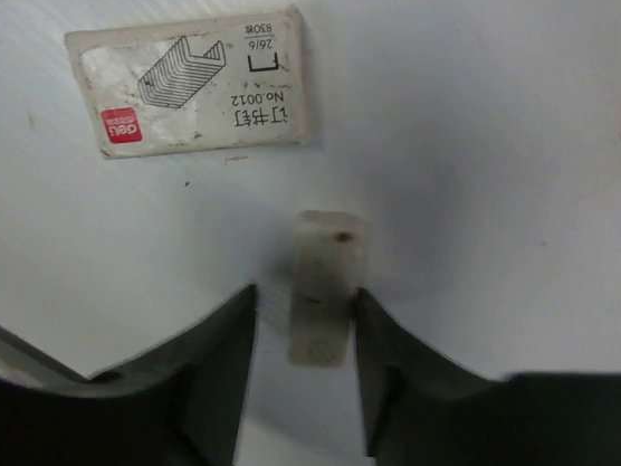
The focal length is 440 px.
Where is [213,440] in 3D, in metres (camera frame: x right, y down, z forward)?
(-0.020, 0.043, 0.090)

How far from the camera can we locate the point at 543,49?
11.1cm

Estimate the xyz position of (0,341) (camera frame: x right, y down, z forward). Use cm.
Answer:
(-11.4, 4.0, 16.1)

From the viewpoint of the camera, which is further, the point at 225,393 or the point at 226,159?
the point at 226,159

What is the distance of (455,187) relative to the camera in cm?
12.9

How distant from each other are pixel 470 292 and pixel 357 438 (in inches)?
3.23

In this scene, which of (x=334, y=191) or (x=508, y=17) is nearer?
(x=508, y=17)

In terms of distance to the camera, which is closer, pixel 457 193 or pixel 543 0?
pixel 543 0

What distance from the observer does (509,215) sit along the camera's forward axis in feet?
0.434

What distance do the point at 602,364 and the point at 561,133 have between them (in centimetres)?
9.4

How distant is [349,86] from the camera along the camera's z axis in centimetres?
11.7

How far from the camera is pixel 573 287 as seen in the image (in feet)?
0.470

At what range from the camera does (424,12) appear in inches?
4.27

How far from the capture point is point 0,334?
0.160 metres

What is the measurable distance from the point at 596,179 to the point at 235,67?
10.7 centimetres

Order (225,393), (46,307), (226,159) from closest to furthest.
(225,393) → (226,159) → (46,307)

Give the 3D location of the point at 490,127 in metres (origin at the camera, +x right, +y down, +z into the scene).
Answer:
(0.050, -0.029, 0.121)

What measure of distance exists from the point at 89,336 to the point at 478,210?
141 millimetres

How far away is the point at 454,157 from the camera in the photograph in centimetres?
12.5

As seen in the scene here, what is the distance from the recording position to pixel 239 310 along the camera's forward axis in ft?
0.394

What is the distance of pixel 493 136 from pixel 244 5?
2.94 inches

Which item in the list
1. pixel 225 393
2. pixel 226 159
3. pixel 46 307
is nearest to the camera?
pixel 225 393

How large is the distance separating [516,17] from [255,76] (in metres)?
0.067
